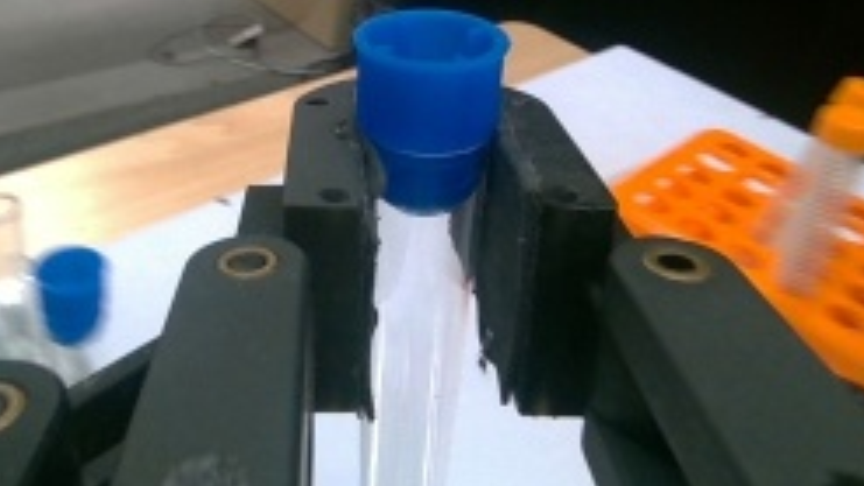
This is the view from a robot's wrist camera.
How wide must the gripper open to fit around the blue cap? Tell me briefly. About 17 mm.
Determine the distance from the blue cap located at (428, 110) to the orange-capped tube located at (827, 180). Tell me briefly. About 274 mm.
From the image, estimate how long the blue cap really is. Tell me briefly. Best guess, 25 mm.
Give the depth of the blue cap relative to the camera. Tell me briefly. It's 87 mm away.
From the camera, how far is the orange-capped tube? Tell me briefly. Roughly 292 mm.
